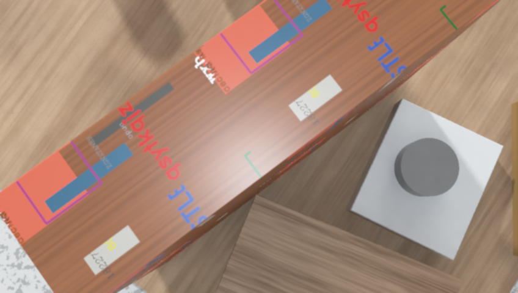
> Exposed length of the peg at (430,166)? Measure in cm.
1.5
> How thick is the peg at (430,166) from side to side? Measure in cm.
3.4
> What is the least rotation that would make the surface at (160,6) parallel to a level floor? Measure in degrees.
0
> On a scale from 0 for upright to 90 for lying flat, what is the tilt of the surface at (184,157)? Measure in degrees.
90
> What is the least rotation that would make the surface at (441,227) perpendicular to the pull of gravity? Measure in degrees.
0
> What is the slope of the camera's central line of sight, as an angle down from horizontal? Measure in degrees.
83
